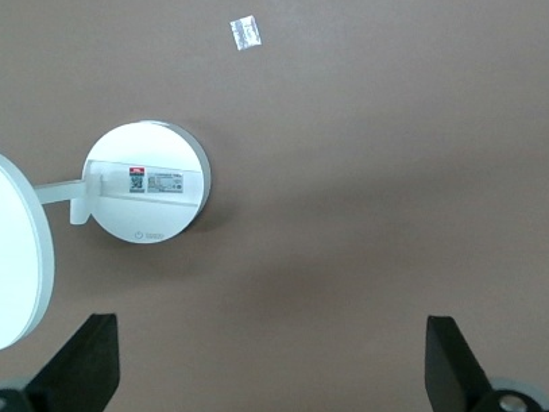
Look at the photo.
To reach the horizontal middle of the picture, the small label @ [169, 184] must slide right.
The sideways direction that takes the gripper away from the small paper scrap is right.
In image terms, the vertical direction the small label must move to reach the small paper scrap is up.
